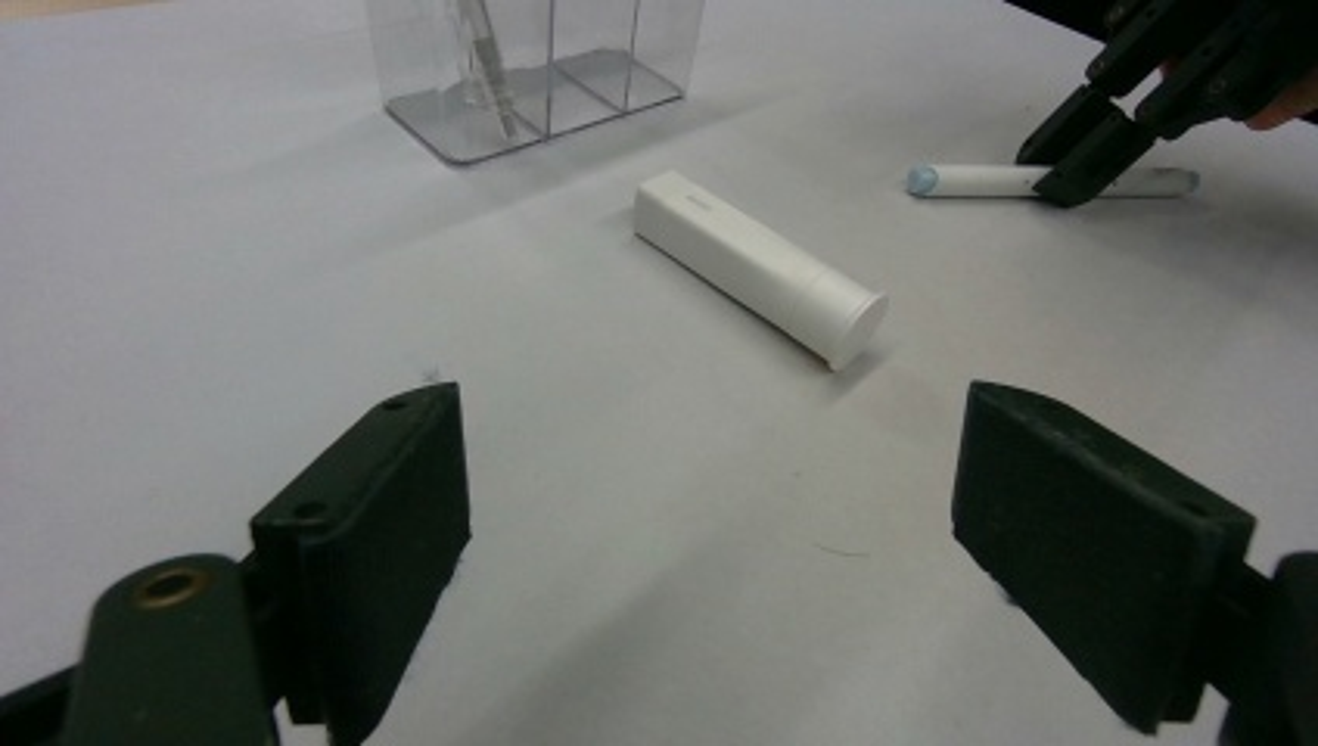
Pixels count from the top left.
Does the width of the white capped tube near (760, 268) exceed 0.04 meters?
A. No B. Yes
A
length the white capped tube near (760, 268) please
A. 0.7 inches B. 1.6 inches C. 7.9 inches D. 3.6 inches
D
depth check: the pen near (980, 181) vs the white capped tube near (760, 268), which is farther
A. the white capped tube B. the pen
B
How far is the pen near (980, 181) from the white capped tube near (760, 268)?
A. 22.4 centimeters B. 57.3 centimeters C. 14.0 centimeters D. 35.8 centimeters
C
